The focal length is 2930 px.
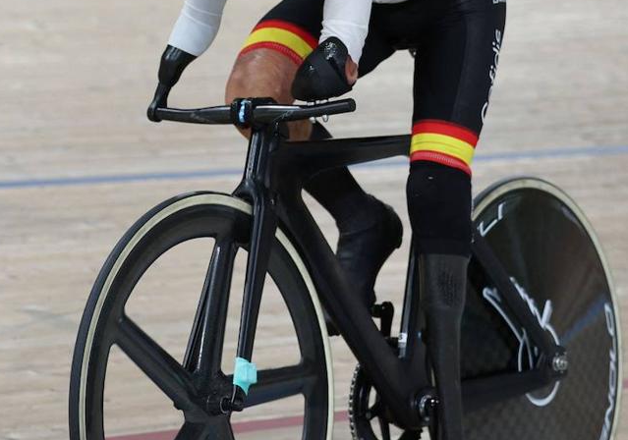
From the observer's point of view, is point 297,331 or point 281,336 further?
point 281,336

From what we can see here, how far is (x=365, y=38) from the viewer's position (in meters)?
4.60

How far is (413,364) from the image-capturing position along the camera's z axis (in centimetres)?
502

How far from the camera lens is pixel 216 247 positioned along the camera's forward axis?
449cm

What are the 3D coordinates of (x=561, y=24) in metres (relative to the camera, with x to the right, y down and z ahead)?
(1.22, -0.96, 14.41)

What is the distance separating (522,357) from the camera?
17.9ft

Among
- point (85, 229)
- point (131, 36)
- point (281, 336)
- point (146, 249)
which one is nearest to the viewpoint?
point (146, 249)

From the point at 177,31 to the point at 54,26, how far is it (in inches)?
343

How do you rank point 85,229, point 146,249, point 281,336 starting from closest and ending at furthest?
1. point 146,249
2. point 281,336
3. point 85,229

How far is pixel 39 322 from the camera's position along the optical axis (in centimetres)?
786

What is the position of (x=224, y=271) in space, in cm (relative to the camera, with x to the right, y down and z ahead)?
(-14, 8, 444)

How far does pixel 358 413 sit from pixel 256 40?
65 cm

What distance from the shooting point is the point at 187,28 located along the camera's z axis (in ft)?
15.8

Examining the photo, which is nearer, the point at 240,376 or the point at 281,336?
the point at 240,376

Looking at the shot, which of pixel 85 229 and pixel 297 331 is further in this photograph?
pixel 85 229

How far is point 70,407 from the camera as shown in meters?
4.12

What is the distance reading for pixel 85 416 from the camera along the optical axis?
13.7 feet

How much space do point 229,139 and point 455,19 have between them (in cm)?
661

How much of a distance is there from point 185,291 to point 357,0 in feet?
13.5

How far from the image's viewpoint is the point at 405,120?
12294 mm

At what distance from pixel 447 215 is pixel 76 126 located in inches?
272

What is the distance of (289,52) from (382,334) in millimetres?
507

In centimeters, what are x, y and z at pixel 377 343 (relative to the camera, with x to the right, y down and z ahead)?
(11, 21, 490)
